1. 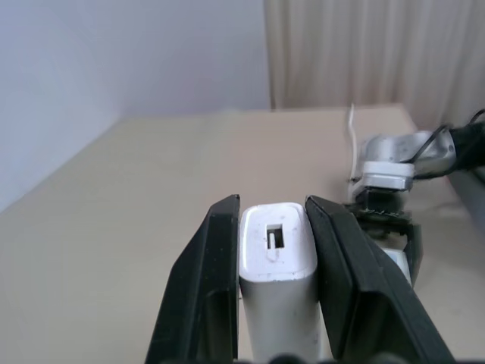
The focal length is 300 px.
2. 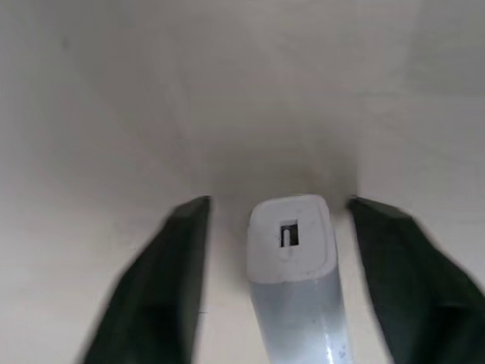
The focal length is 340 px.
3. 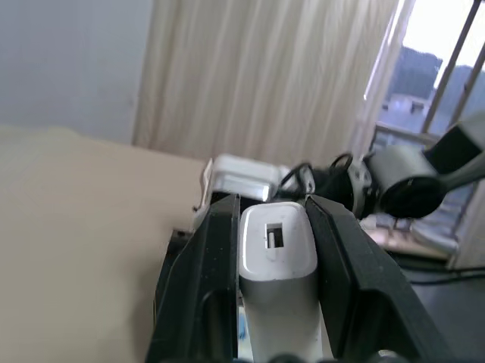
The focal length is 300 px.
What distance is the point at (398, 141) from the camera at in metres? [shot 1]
Measured from the camera, the point at (398, 141) is 0.374 m away.
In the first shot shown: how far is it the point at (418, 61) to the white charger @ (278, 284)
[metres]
Between the point at (418, 61) and the white charger @ (278, 284), the distance is 1.481 m.
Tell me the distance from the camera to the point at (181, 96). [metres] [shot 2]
The camera sees the point at (181, 96) at a depth of 0.102 m.
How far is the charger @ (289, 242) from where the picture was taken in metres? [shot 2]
The distance between the lens and the charger @ (289, 242) is 0.089 m.
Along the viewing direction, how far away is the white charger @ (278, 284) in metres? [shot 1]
Relative to the camera, the white charger @ (278, 284) sits at a depth of 0.073 m.
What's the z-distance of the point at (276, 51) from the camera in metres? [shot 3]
Measured from the camera, the point at (276, 51) is 1.326 m away.
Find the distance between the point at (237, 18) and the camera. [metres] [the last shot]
The point at (237, 18) lies at roughly 1.267 m from the camera.
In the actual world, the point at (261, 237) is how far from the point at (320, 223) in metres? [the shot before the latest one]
As the crow flies, the point at (261, 237) to the point at (320, 223) is 0.016 m.
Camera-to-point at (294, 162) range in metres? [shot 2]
From the lens, the point at (294, 162) is about 0.107 m away.
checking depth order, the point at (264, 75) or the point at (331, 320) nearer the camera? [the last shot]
Of the point at (264, 75) and the point at (331, 320), the shallower in depth is the point at (331, 320).
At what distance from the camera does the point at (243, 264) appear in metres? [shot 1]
The range from the camera to the point at (243, 264) is 0.078 m.
